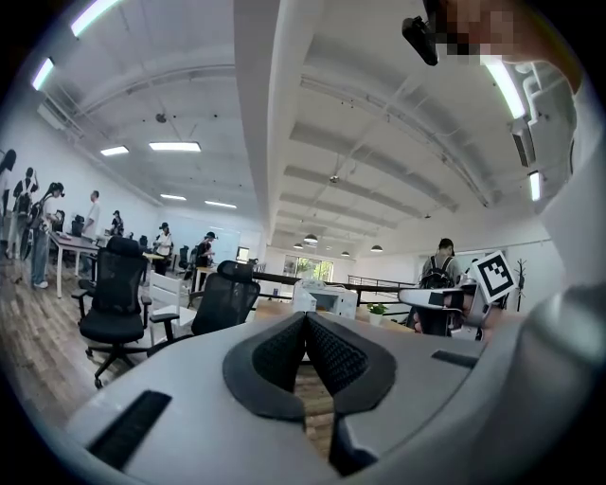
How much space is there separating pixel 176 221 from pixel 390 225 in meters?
8.718

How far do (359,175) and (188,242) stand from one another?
594.3 centimetres

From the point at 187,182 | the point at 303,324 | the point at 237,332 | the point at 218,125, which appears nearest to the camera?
the point at 237,332

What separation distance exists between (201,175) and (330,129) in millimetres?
4389

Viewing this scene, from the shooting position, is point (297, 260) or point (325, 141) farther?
point (297, 260)

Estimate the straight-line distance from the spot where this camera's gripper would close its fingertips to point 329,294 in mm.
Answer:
986

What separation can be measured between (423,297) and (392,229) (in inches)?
274.77

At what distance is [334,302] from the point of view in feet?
3.505

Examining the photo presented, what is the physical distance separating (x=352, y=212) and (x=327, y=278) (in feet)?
9.624

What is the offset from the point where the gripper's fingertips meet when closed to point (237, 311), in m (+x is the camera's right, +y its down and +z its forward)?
(-0.537, 0.500, 0.896)

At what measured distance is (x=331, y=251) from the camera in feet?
20.722

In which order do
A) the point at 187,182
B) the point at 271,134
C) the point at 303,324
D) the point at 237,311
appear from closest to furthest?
the point at 303,324 < the point at 237,311 < the point at 271,134 < the point at 187,182

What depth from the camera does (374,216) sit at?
221.59 inches

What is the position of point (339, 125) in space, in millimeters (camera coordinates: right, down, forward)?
(647, -2129, 2166)

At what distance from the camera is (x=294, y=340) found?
90 millimetres

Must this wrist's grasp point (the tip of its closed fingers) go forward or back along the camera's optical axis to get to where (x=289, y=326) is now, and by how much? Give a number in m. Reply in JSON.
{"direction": "back", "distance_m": 0.024}

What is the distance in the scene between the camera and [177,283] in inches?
37.28

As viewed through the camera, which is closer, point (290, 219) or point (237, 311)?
point (237, 311)

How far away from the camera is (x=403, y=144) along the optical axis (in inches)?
85.53

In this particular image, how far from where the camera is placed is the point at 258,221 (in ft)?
17.222

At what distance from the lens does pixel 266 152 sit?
4.014 feet

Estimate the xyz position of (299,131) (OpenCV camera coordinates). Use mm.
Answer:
(-89, -2192, 2432)

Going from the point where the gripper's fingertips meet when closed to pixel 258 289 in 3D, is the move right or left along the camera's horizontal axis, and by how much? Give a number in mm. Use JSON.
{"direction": "left", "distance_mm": 384}

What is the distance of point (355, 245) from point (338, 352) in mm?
6907

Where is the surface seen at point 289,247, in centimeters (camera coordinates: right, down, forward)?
(-64.1, 27.7, 612.0)

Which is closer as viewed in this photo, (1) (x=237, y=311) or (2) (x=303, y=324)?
(2) (x=303, y=324)

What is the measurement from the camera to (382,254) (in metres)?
6.098
